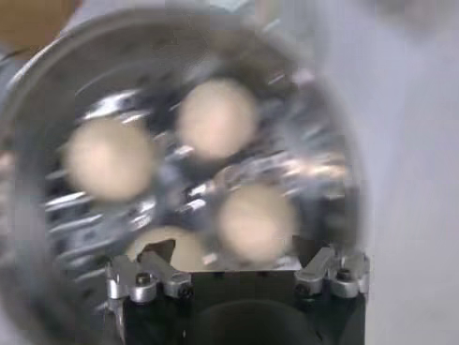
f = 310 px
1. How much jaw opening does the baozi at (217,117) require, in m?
0.080 meters wide.
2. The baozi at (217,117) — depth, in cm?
Its depth is about 29.5 centimeters.
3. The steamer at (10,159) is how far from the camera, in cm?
Somewhere near 23.2 centimeters.
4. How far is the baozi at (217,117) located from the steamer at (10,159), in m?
Approximately 0.173 meters.
